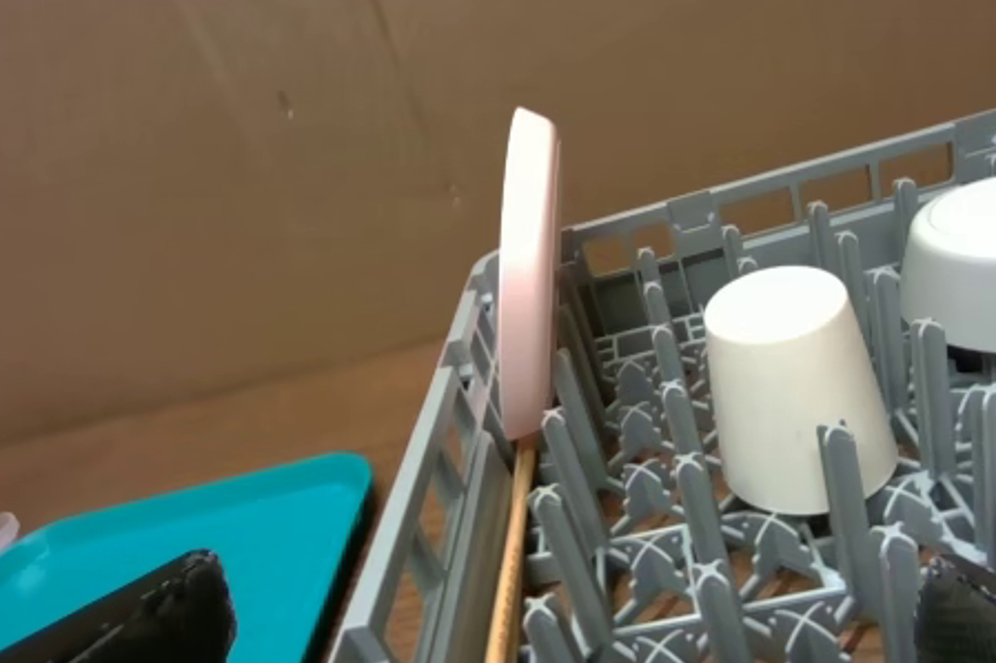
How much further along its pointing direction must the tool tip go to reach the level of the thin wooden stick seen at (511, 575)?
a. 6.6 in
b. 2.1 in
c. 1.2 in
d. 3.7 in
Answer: a
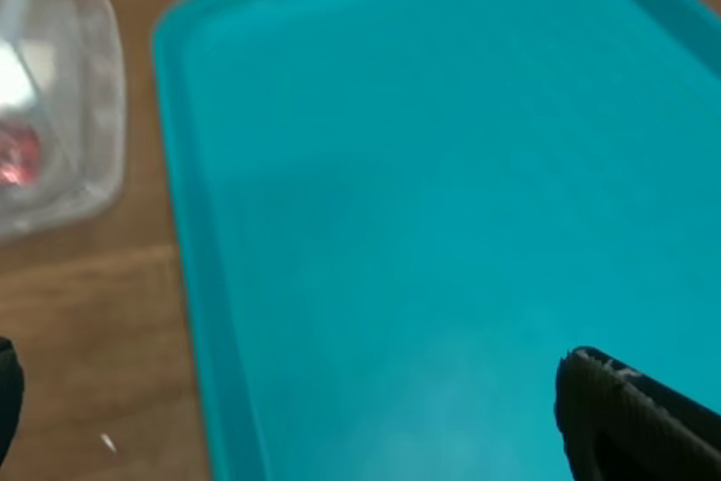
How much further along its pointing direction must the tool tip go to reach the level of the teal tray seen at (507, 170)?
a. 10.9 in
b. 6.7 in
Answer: b
